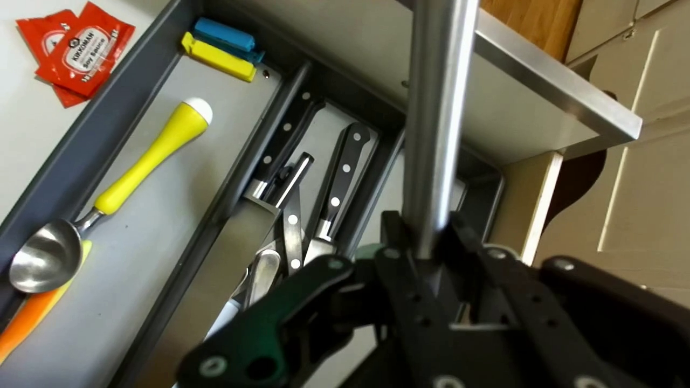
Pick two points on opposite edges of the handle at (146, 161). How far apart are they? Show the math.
True size ≈ 11.4 cm
Edges: (99, 209), (206, 103)
Size in pixels = √((206 - 99)² + (209 - 103)²) = 151 px
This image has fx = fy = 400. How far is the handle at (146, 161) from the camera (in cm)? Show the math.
Distance = focal length · true size / size in pixels = 400 · 11.4 / 151 = 30.2 cm
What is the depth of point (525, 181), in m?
0.37
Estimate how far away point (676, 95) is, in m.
1.08
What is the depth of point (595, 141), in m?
0.32
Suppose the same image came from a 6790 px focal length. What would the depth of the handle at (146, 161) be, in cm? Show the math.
Distance = focal length · true size / size in pixels = 6790 · 11.4 / 151 = 512.6 cm
